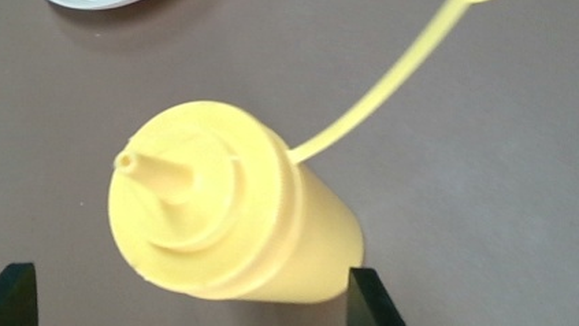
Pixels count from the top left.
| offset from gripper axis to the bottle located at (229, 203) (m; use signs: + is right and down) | [0.01, -0.03] |
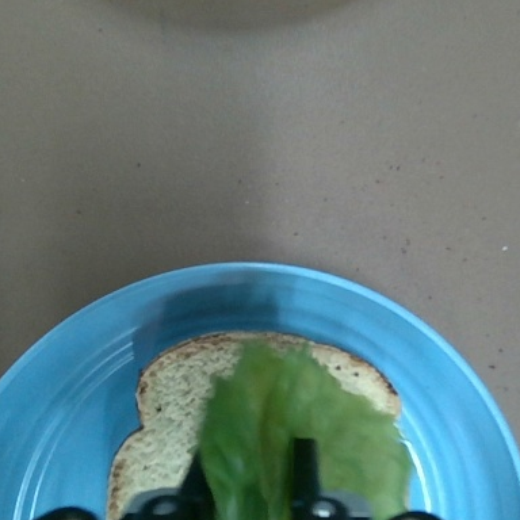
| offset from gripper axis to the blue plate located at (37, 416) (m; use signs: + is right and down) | [-0.07, -0.02] |
